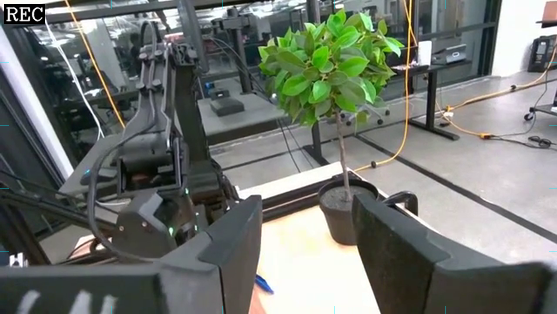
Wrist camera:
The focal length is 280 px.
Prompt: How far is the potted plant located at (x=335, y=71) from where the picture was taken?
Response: 38.8 centimeters

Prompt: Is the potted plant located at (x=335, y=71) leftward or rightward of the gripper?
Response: right

